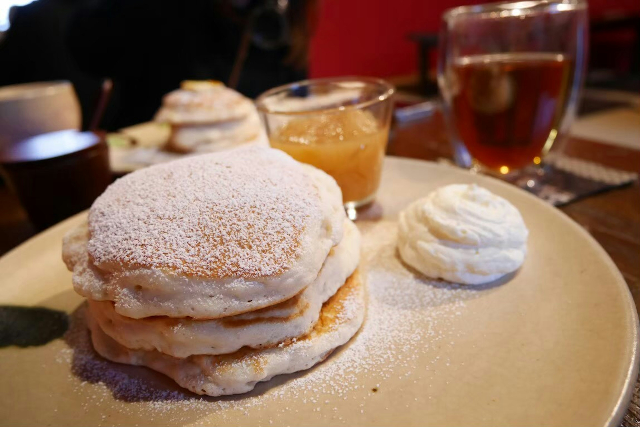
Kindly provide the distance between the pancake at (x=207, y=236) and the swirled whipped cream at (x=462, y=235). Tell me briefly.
Somewhere around 10.4 cm.
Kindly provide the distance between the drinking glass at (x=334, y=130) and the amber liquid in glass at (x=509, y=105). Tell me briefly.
Somewhere around 10.8 cm.
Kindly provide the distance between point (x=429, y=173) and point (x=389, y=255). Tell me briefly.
Somewhere around 7.6 cm.
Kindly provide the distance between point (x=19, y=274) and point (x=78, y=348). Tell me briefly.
Somewhere around 6.1 cm.
